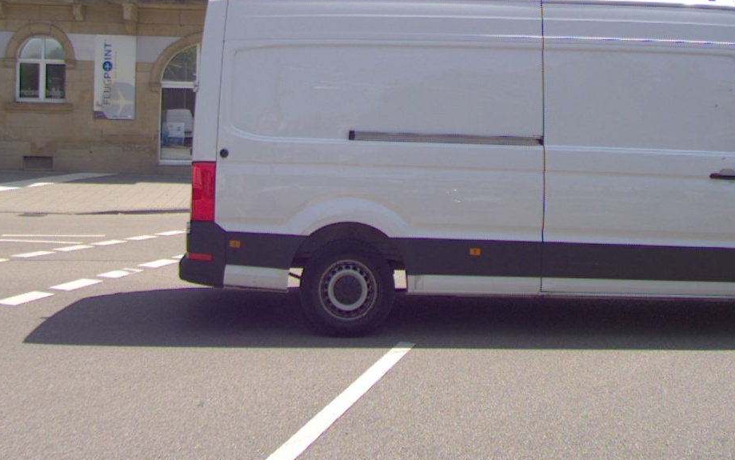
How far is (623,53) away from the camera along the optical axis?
6045 mm

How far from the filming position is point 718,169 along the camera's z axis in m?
6.06

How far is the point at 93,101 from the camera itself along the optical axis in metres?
20.9

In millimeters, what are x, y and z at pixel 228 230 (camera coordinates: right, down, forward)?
(-1029, 1, 5844)

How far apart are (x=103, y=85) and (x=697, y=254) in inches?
714

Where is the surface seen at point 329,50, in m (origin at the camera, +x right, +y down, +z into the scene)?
(-0.29, -1.30, 5.91)

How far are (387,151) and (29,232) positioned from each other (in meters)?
7.82

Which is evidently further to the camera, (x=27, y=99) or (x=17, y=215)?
(x=27, y=99)

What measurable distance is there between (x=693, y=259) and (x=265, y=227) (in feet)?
10.4

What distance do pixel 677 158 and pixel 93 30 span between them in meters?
18.2

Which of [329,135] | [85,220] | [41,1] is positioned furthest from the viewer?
[41,1]

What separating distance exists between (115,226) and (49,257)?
3.84 meters

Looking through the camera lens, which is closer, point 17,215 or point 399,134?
point 399,134

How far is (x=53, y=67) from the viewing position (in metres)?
26.0

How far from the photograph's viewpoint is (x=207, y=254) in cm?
593

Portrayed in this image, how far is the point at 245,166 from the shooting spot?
5882 mm

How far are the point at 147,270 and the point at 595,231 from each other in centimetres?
477

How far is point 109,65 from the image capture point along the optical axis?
20.9 meters

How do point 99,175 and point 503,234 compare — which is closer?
point 503,234

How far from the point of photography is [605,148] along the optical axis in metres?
6.01

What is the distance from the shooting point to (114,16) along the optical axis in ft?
68.1

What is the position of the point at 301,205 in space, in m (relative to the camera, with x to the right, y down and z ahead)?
(-0.49, -0.18, 5.90)

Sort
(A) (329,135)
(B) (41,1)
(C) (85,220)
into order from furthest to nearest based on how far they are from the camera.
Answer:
(B) (41,1) → (C) (85,220) → (A) (329,135)
